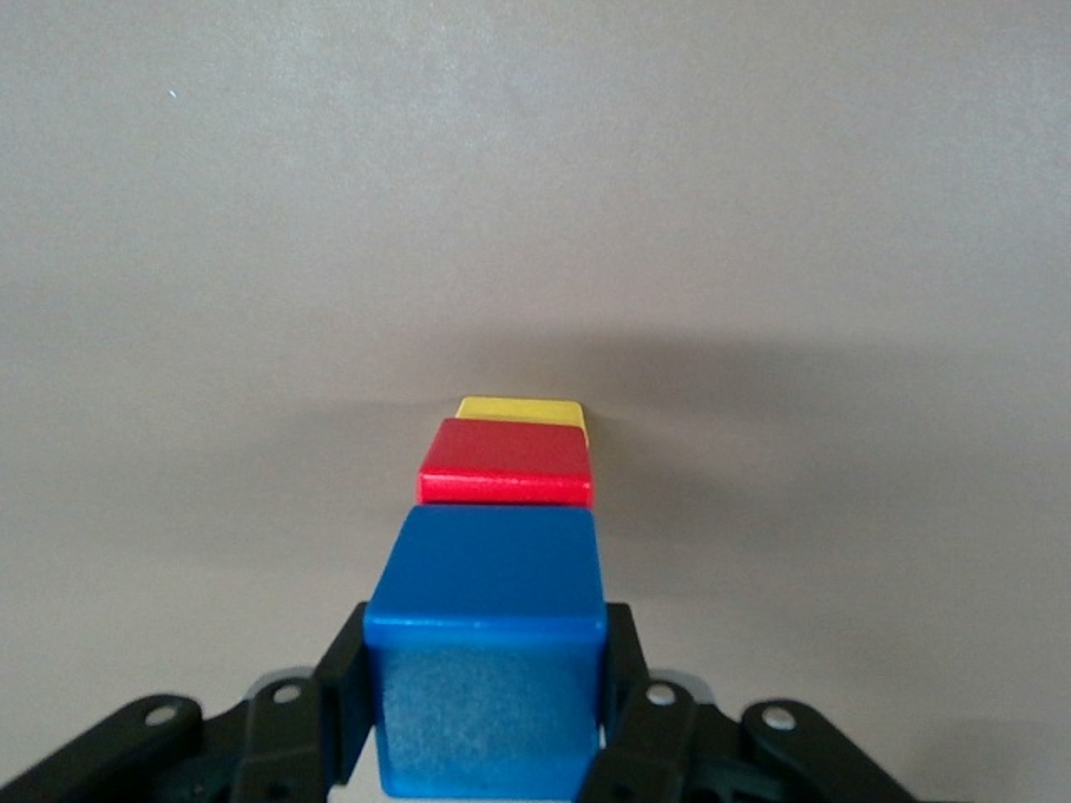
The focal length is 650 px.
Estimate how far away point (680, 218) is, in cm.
25.2
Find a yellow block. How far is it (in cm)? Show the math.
Position in the image: (532, 409)
Edges: (461, 400), (582, 420)
Span in the image = √((582 - 461)² + (420 - 400)²) = 123 px
Actual span ≈ 5.0 cm
Distance = focal length · actual span / span in the image = 650 · 5.0 / 123 = 26.4 cm
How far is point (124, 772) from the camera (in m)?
0.10
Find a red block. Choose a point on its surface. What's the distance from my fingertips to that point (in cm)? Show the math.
Where the fingertips would meet: pixel (497, 639), depth ≈ 16.4 cm
Red block: pixel (481, 460), depth ≈ 18.1 cm
Ahead = object depth - fingertip depth = 18.1 - 16.4 = 1.7 cm
Right of the fingertips ≈ -0.5 cm
Down from the fingertips ≈ -4.4 cm
Total distance = √(ahead² + right² + down²) = √(1.7² + (-0.5)² + (-4.4)²) = 4.7 cm
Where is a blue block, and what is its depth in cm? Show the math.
Position in the image: (486, 614)
Edges: (370, 652), (601, 652)
Span in the image = 601 - 370 = 231 px
Actual span ≈ 4.6 cm
Distance = focal length · actual span / span in the image = 650 · 4.6 / 231 = 12.9 cm
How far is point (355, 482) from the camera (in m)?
0.28
